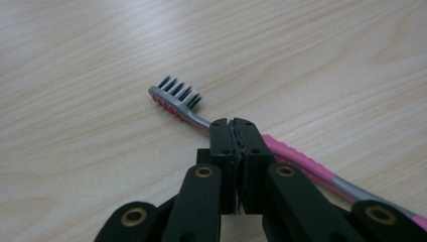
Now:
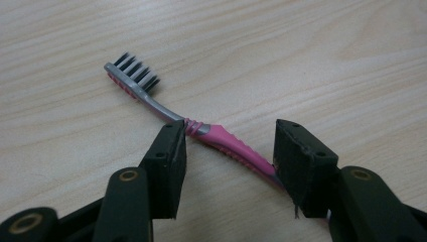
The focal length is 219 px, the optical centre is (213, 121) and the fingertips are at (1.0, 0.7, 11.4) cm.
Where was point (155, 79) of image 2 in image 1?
[197, 97]
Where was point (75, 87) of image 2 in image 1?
[121, 111]
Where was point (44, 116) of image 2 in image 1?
[95, 140]
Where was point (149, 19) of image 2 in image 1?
[185, 47]
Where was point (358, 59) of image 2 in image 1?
[396, 62]
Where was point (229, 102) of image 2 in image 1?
[271, 113]
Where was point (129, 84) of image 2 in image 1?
[174, 102]
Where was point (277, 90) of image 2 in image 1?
[318, 98]
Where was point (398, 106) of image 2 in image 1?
out of view
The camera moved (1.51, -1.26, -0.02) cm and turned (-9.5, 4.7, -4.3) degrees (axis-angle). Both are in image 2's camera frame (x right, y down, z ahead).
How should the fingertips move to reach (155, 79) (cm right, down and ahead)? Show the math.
Same point in image 1: (197, 97)
Lens distortion: small
Without the rotation = (197, 97) rotated by (9.5, -4.7, 4.3) degrees = (181, 57)
Disparity in x = 181 - 155 = 26 px
Pixels from centre = 181 - 213 = -32 px
Depth = (focal length * move right - pixels from centre * move ahead) / disparity = (219 * 1.51 - (-32) * (-0.02)) / 26 = (330.69 - 0.64) / 26 = 330.05 / 26 = 12.7 cm
Right of the camera = (x - centre x) * depth / focal length = (155 - 213) * 12.7 / 219 = -3.4 cm
Down from the camera = (y - centre y) * depth / focal length = (79 - 121) * 12.7 / 219 = -2.4 cm
From the fingertips = (right, down, depth) - fingertips = (-3.4, -2.4, 12.7) - (1.0, 0.7, 11.4) = (-4.4, -3.1, 1.3) cm
Between the fingers? no
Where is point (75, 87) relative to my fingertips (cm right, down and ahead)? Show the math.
Same point in image 1: (121, 111)
Lens distortion: small
Without the rotation = (121, 111) rotated by (9.5, -4.7, 4.3) degrees = (99, 65)
Disparity in x = 99 - 75 = 24 px
Pixels from centre = 99 - 213 = -114 px
Depth = (focal length * move right - pixels from centre * move ahead) / disparity = (219 * 1.51 - (-114) * (-0.02)) / 24 = (330.69 - 2.28) / 24 = 328.41 / 24 = 13.7 cm
Right of the camera = (x - centre x) * depth / focal length = (75 - 213) * 13.7 / 219 = -8.6 cm
Down from the camera = (y - centre y) * depth / focal length = (87 - 121) * 13.7 / 219 = -2.1 cm
From the fingertips = (right, down, depth) - fingertips = (-8.6, -2.1, 13.7) - (1.0, 0.7, 11.4) = (-9.6, -2.8, 2.3) cm
Between the fingers? no
